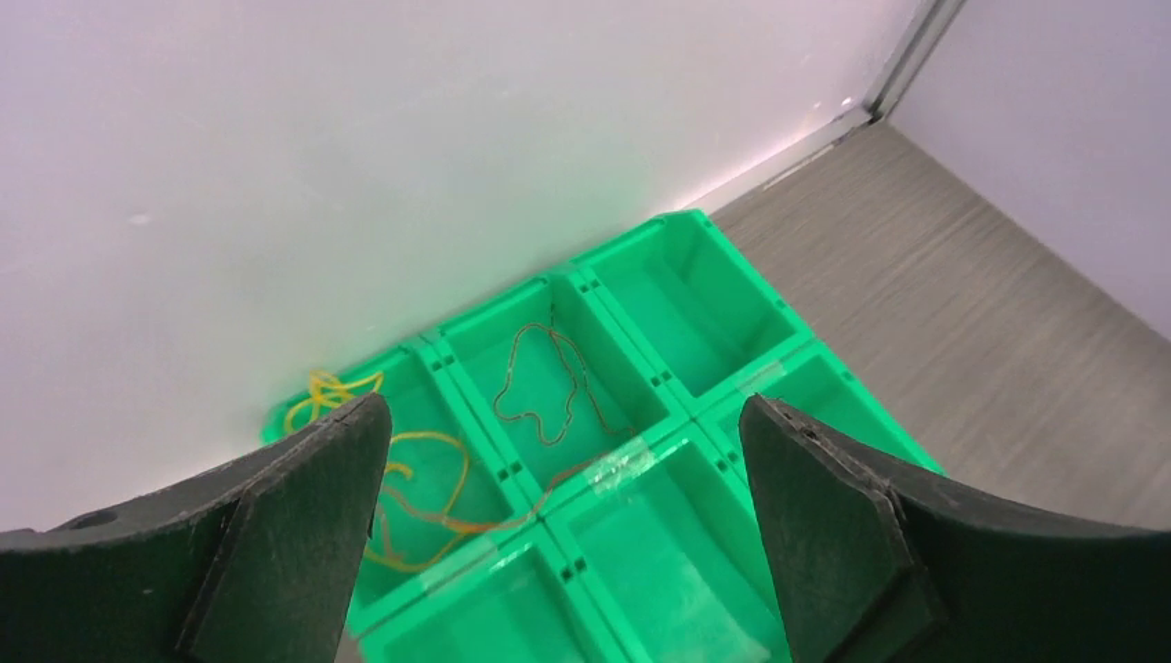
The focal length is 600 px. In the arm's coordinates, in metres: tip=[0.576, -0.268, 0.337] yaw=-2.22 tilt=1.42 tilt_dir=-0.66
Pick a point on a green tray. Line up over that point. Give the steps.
Green tray: at (564, 271)
Where the gripper would land: (553, 575)
Gap right in the picture ≈ 0.003 m
Gap up in the picture ≈ 0.222 m
Picture right, in the arm's axes = (cos(yaw), sin(yaw)) = (cos(-2.22), sin(-2.22)) = (-0.605, -0.797)
Picture up, in the arm's axes = (-sin(yaw), cos(yaw)) = (0.797, -0.605)
Move = gap right × picture right + gap up × picture up = 0.003 × (-0.605, -0.797) + 0.222 × (0.797, -0.605) = (0.175, -0.137) m
Goal = tip + move = (0.576, -0.268) + (0.175, -0.137) = (0.751, -0.405) m
Length of the move = √(0.175² + (-0.137)²) = 0.222 m
Lined up before moving (within 0.02 m)? 0.222 ≥ 0.02, so no
